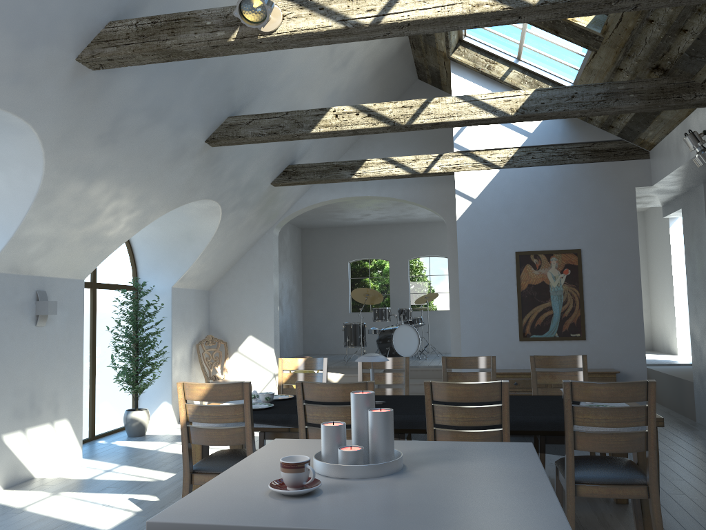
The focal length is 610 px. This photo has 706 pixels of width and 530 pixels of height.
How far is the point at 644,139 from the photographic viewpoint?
6765 millimetres

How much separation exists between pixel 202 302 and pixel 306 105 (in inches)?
140

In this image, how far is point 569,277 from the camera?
7.08 metres

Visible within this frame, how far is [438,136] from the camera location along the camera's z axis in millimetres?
8782

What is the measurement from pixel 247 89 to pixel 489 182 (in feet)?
10.3

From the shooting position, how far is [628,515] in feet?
13.5

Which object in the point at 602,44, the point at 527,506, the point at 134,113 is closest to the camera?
the point at 527,506

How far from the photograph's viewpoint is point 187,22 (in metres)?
3.88

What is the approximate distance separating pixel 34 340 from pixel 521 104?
4855mm

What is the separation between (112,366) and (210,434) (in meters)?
4.37

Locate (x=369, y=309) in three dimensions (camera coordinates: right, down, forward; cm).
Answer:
(37, 103, 1411)

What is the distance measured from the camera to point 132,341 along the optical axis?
7386 millimetres

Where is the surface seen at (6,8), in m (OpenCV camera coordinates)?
(-1.92, -1.42, 3.39)

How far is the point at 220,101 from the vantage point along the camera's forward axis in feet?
18.5

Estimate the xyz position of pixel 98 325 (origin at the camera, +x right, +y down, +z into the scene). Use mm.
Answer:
(-3070, 727, 7369)

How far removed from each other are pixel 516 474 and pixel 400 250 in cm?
1213

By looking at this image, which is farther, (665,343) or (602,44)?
(665,343)

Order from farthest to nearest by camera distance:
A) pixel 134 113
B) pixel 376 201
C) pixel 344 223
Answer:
pixel 344 223
pixel 376 201
pixel 134 113

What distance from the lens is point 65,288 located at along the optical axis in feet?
19.7

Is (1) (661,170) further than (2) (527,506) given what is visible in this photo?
Yes

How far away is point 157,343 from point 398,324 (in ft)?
16.2

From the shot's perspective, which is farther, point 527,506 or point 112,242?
point 112,242

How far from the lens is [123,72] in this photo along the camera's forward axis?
4.43m
